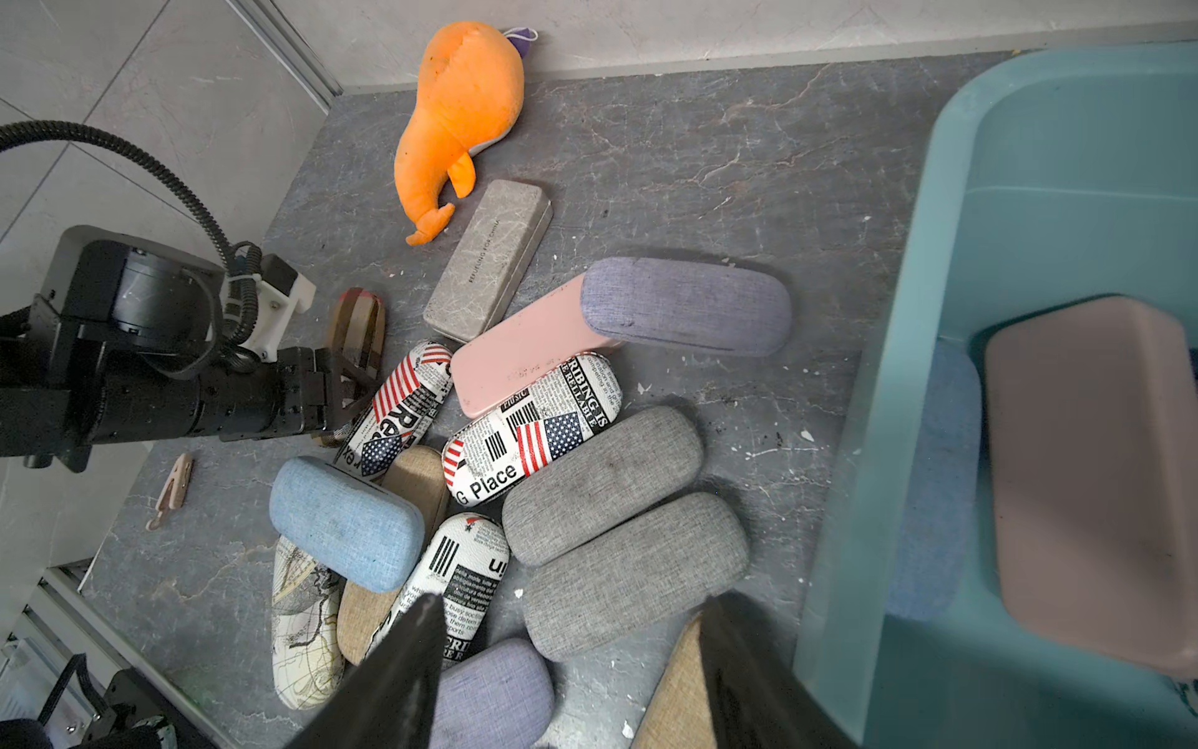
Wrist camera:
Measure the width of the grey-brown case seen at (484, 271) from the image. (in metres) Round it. About 0.07m, judging by the image.
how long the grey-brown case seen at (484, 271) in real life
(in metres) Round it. My estimate is 0.16m.
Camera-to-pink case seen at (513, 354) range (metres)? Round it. 0.37m, roughly.
